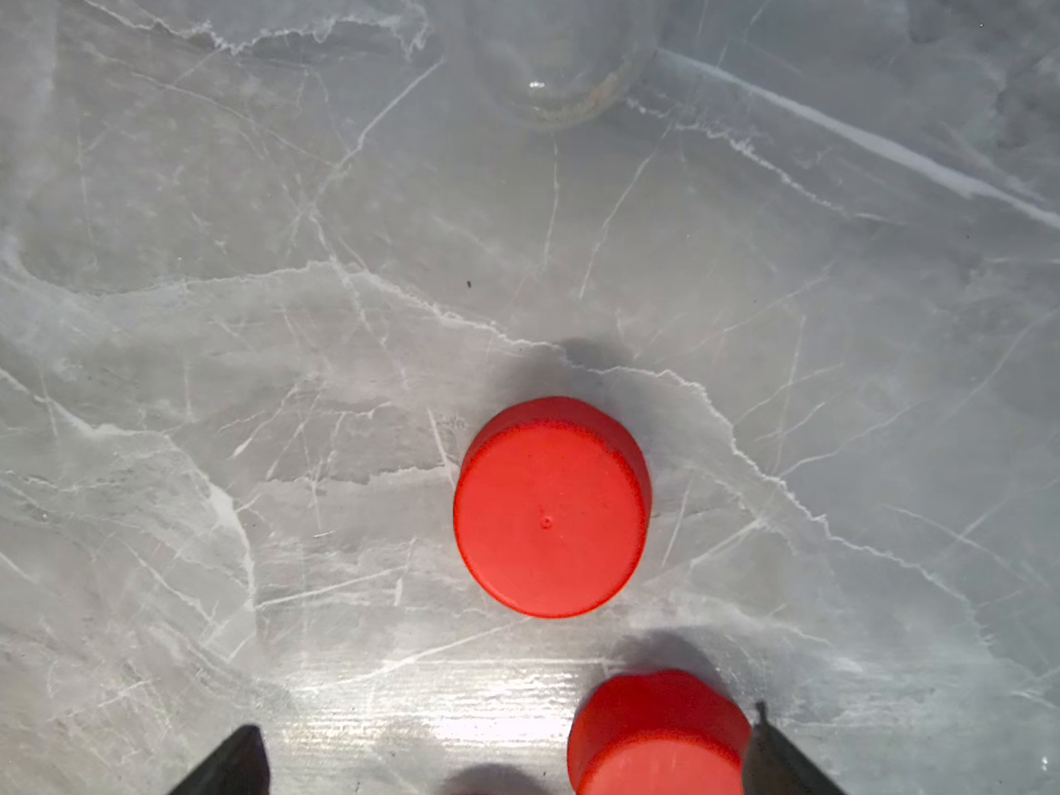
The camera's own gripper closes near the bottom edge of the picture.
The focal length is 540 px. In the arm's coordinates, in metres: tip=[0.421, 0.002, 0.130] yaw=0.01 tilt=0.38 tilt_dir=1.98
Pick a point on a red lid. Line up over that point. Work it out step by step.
Red lid: pixel (550, 507)
Spot straight below the gripper: (548, 576)
Gap right in the image ≈ 0.000 m
Gap up in the image ≈ 0.023 m
Image right, in the arm's axes = (cos(yaw), sin(yaw)) = (cos(0.01), sin(0.01)) = (1.000, 0.010)
Image up, in the arm's axes = (-sin(yaw), cos(yaw)) = (-0.010, 1.000)
Move = gap right × image right + gap up × image up = 0.000 × (1.000, 0.010) + 0.023 × (-0.010, 1.000) = (0.000, 0.023) m
Target = tip + move = (0.421, 0.002) + (0.000, 0.023) = (0.421, 0.025) m
Length of the move = √(0.000² + 0.023²) = 0.023 m
Lined up before the move (within 0.02 m)? 0.023 ≥ 0.02, so no
